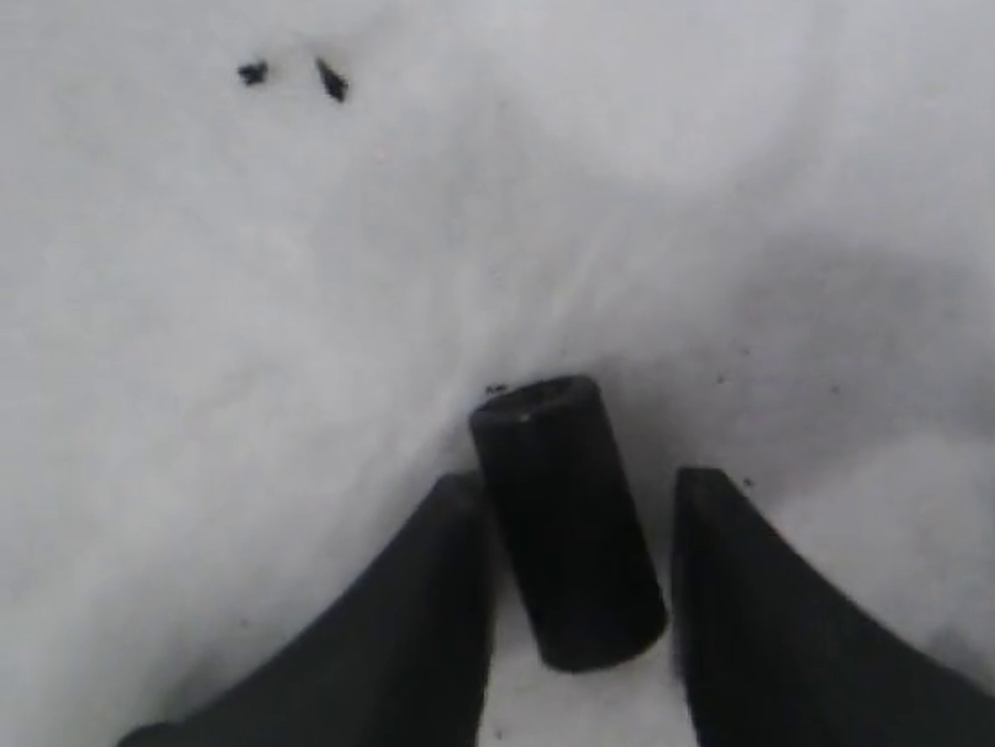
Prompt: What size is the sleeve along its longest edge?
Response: Around 3.7 cm, longest side.

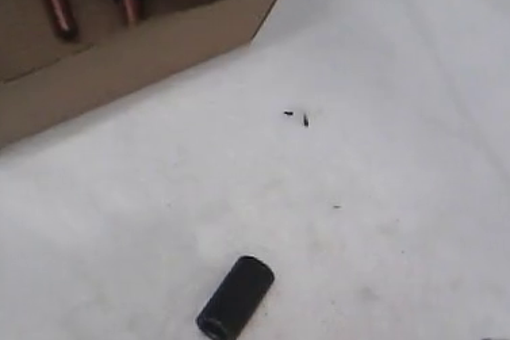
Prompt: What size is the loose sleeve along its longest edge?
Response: Around 3.6 cm, longest side.

